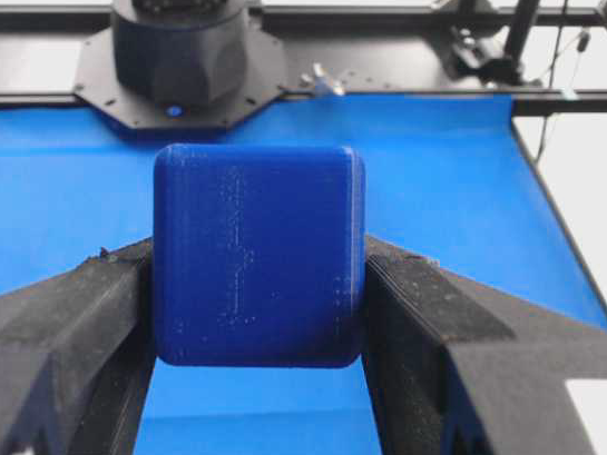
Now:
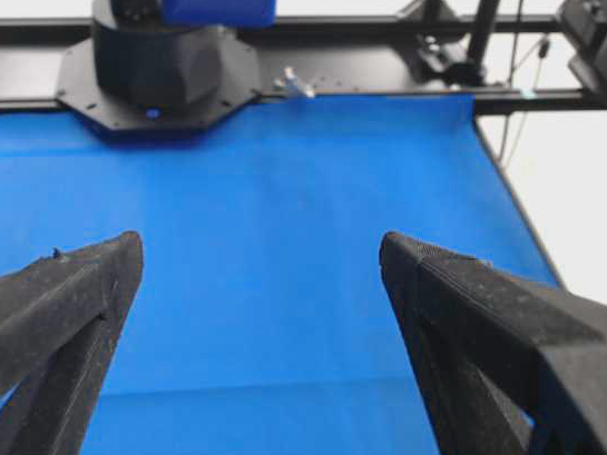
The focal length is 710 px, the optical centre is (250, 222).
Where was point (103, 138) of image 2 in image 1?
[122, 136]
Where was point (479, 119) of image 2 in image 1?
[516, 120]
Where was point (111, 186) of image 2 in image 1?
[130, 188]
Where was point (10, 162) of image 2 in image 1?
[25, 161]
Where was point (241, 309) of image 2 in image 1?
hidden
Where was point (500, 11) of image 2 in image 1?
[543, 3]
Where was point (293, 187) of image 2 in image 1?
hidden
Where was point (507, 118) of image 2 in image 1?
[545, 120]
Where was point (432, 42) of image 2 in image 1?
[467, 36]
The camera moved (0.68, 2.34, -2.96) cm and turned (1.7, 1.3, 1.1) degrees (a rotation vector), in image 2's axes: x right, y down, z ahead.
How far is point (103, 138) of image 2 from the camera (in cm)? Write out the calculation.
In image 1: (122, 136)
Lens distortion: small
Corrected for the turn = (122, 136) rotated by (-1.7, -1.3, -1.1) degrees = (104, 160)
Disparity in y = 160 - 138 = 22 px
Pixels from centre = 160 - 222 = -62 px
Depth = (focal length × move down - pixels from centre × move ahead) / disparity = (710 × 2.34 - (-62) × (-2.96)) / 22 = (1661.4 - 183.52) / 22 = 1477.88 / 22 = 67.2 cm
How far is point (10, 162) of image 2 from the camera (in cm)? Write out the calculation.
In image 1: (25, 161)
Lens distortion: small
Corrected for the turn = (25, 161) rotated by (-1.7, -1.3, -1.1) degrees = (7, 186)
Disparity in y = 186 - 162 = 24 px
Pixels from centre = 186 - 222 = -36 px
Depth = (focal length × move down - pixels from centre × move ahead) / disparity = (710 × 2.34 - (-36) × (-2.96)) / 24 = (1661.4 - 106.56) / 24 = 1554.84 / 24 = 64.8 cm
